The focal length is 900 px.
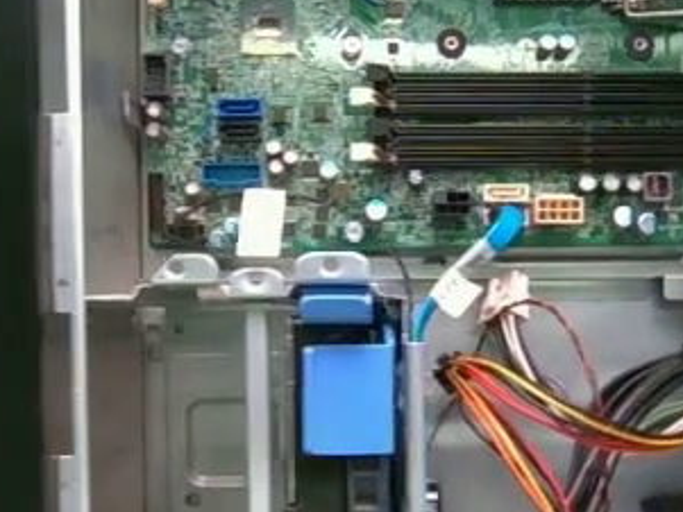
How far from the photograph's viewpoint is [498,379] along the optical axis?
1.006 feet

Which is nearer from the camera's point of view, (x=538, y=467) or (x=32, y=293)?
(x=32, y=293)

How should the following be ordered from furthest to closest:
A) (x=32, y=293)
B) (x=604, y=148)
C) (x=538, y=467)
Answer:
(x=604, y=148)
(x=538, y=467)
(x=32, y=293)

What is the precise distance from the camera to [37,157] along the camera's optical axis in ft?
0.667

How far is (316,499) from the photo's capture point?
0.216 meters

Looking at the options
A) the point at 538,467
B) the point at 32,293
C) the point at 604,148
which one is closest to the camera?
the point at 32,293

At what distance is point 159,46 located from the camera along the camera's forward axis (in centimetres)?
36.3

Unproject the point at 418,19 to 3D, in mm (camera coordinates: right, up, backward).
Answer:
(31, 93, -362)

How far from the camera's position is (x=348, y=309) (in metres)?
0.209

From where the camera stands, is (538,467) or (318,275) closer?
(318,275)

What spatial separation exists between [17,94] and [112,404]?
0.485ft

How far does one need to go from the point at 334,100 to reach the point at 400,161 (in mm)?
36

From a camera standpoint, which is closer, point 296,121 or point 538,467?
point 538,467

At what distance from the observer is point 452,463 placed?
364 mm

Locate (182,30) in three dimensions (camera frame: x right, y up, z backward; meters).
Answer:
(-0.062, 0.088, -0.363)

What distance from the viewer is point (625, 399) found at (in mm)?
317

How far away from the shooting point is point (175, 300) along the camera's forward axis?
0.233m

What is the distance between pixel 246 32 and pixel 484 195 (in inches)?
4.46

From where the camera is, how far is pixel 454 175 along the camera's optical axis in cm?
35.7

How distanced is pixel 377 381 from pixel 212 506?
18.0 cm

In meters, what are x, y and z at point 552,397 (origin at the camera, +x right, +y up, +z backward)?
(0.070, -0.047, -0.292)

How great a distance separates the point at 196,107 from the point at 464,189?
0.360 ft

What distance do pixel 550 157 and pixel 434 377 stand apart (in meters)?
0.098
